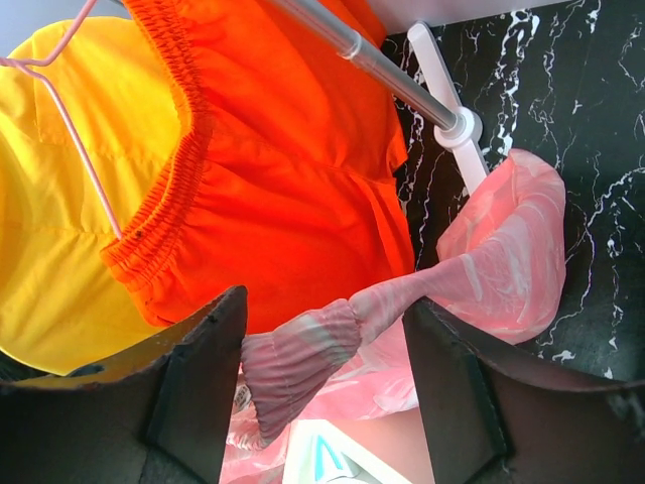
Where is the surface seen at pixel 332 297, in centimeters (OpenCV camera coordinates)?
(0.7, 6.3, 48.6)

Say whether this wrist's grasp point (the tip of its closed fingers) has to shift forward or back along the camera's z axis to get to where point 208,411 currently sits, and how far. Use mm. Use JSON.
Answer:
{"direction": "back", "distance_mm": 45}

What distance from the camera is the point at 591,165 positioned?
442 mm

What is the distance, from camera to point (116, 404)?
60 millimetres

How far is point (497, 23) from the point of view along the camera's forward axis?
0.531m

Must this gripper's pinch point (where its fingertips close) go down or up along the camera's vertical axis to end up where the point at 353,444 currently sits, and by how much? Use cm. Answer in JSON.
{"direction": "down", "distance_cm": 12.2}

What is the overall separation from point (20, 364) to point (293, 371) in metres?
0.447

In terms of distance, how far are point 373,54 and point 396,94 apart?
71 millimetres

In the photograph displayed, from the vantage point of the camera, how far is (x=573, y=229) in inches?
17.60

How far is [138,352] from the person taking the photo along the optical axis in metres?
0.088

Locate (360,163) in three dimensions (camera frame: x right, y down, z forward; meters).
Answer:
(0.045, -0.109, 0.523)

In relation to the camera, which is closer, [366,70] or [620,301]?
[366,70]

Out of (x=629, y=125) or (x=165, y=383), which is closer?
(x=165, y=383)

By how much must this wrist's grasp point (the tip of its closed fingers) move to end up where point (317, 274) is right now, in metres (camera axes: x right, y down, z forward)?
(-0.008, 0.014, 0.322)

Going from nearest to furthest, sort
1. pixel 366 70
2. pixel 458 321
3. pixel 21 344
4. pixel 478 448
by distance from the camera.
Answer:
pixel 478 448 → pixel 458 321 → pixel 366 70 → pixel 21 344

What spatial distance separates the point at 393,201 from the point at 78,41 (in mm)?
393

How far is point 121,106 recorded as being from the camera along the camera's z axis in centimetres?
42.1

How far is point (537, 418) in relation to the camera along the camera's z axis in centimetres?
5.5

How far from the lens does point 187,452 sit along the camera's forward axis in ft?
0.296

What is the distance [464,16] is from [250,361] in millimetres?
601

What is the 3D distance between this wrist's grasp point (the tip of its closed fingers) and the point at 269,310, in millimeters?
284

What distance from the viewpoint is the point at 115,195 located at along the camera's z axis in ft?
1.431

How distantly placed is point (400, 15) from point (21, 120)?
1.669 ft

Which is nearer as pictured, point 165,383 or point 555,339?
point 165,383

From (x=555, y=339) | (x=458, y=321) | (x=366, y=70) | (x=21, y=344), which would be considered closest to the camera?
(x=458, y=321)

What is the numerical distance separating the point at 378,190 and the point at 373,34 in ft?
0.915

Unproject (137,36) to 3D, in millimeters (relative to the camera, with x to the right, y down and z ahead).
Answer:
(-197, -219, 407)
